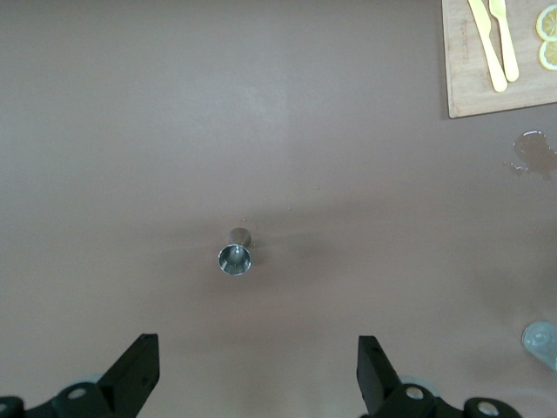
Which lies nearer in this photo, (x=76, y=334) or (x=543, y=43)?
(x=543, y=43)

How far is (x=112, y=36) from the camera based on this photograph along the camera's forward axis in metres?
0.53

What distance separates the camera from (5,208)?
0.56 meters

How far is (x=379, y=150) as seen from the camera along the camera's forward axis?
23.24 inches

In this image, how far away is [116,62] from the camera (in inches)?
21.01

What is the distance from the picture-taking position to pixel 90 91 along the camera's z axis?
0.54m

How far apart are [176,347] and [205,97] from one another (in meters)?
0.46

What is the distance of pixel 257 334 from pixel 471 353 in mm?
441

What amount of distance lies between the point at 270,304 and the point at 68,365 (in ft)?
1.30

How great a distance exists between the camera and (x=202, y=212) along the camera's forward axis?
0.59m

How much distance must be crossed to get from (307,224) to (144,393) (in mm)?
486

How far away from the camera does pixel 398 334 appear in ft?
2.18

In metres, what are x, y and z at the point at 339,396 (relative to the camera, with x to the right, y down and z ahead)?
(0.119, 0.375, 0.683)

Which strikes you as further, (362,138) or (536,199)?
(536,199)

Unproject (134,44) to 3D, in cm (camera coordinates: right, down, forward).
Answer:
(-23.4, -26.7, 53.1)

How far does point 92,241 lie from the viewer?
23.10 inches

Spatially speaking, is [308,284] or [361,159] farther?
[308,284]
